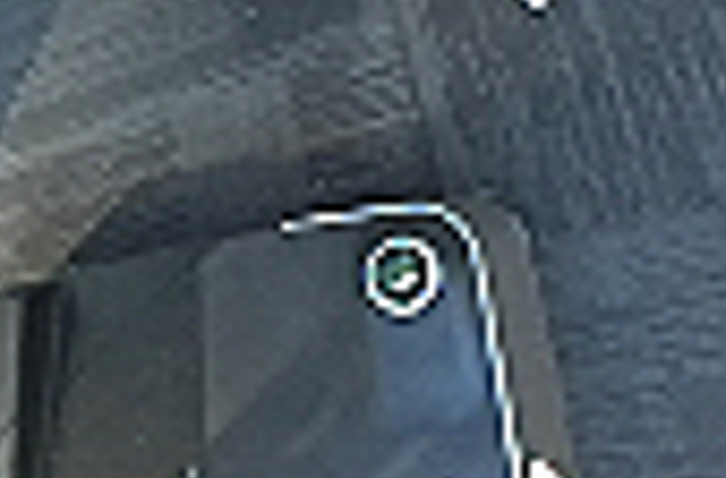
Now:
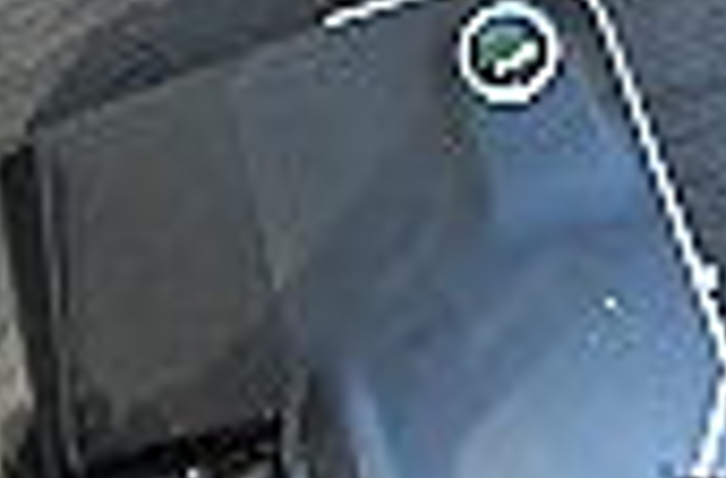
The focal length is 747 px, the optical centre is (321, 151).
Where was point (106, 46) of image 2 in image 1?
[145, 199]
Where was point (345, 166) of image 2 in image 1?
[274, 346]
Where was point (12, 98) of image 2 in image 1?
[61, 231]
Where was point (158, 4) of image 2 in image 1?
[191, 170]
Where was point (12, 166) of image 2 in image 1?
[36, 301]
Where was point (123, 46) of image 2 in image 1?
[159, 201]
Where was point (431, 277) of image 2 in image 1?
[322, 448]
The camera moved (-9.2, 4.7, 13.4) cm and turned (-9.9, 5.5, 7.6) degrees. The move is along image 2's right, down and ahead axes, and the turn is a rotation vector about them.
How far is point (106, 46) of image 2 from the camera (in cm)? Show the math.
Match in image 1: (145, 199)
Lens distortion: small
With the camera's turn undone = (145, 199) rotated by (9.9, -5.5, -7.6) degrees = (67, 98)
Parallax in y = 98 - 46 = 52 px
Pixels from centre = 98 - 151 = -53 px
Depth = (focal length · move down - pixels from centre · move ahead) / parallax = (747 · 4.7 - (-53) · 13.4) / 52 = (3510.9 - (-710.2)) / 52 = 4221.1 / 52 = 81.2 cm
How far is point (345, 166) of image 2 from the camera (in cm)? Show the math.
Match in image 1: (274, 346)
Lens distortion: small
With the camera's turn undone = (274, 346) rotated by (9.9, -5.5, -7.6) degrees = (221, 223)
Parallax in x = 221 - 345 = -124 px
Pixels from centre = 221 - 321 = -100 px
Depth = (focal length · move right - pixels from centre · move ahead) / parallax = (747 · (-9.2) - (-100) · 13.4) / (-124) = (-6872.4 - (-1340)) / (-124) = -5532.4 / (-124) = 44.6 cm
